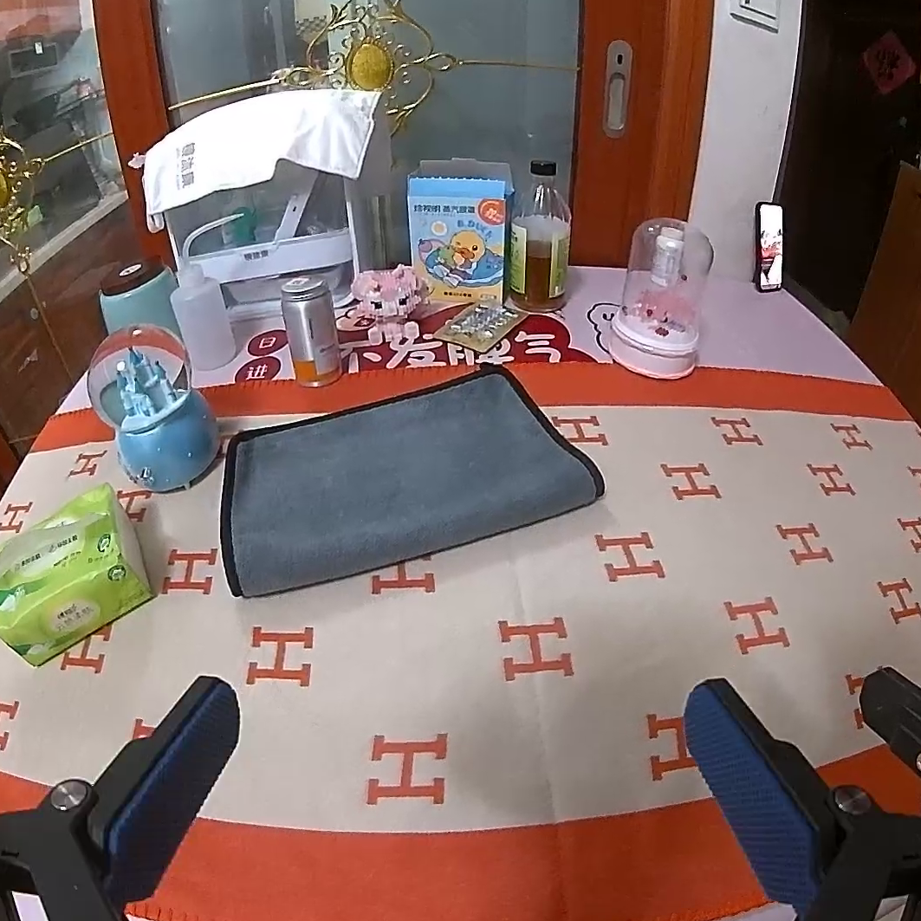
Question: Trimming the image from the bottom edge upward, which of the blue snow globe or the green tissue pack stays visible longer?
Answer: the blue snow globe

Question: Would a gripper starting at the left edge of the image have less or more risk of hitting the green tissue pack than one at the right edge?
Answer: more

